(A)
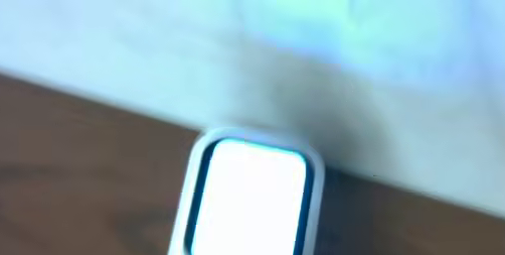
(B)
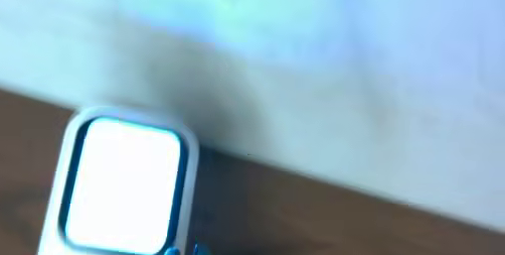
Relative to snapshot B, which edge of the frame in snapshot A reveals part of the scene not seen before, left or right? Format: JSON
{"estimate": "left"}
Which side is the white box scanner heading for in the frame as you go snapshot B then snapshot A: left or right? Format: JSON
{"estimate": "right"}
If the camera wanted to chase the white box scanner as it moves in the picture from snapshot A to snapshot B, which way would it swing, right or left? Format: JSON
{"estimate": "left"}
